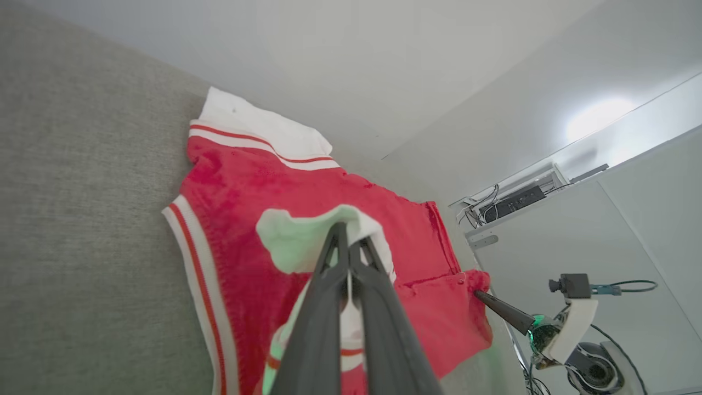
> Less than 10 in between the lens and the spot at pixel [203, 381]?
yes
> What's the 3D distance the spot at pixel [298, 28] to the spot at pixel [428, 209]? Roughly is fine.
The segment joining the spot at pixel [298, 28] and the spot at pixel [428, 209] has a length of 13 in.
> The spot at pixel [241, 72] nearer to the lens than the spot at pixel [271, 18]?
no
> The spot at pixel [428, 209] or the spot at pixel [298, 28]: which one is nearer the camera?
In the depth comparison of the spot at pixel [428, 209] and the spot at pixel [298, 28], the closer one is the spot at pixel [298, 28].
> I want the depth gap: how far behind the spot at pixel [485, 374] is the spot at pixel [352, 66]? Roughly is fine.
The depth gap between the spot at pixel [485, 374] and the farther spot at pixel [352, 66] is 5 in.
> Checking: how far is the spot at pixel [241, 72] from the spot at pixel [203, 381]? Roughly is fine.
The straight-line distance between the spot at pixel [241, 72] and the spot at pixel [203, 381] is 15 in.
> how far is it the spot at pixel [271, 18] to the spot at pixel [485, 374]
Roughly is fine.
The direct distance between the spot at pixel [271, 18] and the spot at pixel [485, 374] works out to 21 in.
